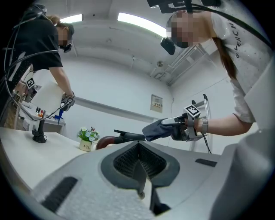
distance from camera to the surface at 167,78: 8.1 ft
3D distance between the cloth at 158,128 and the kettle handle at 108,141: 0.6 ft
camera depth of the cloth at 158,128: 0.9 ft
